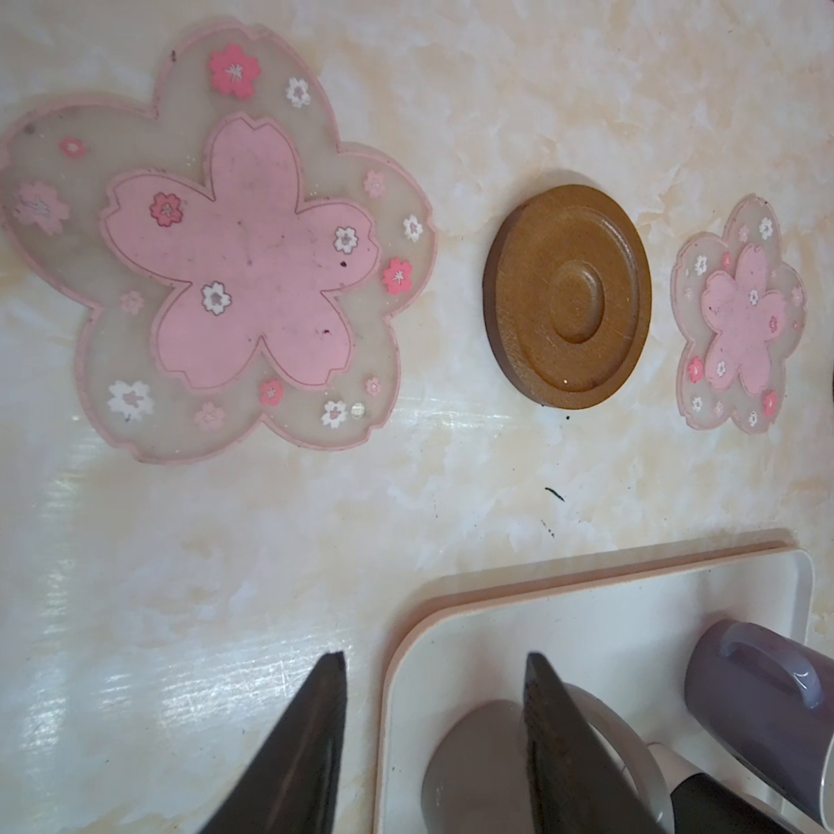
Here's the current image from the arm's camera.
Q1. Are the gripper and the flat-lying brown disc at (566, 267) aligned to within 40 mm? Write 1 for yes and 0 for no.
A1. 0

Q2. How far forward is the flat-lying brown disc at (566, 267), measured from the fingertips along where the gripper points?
A2. 189 mm.

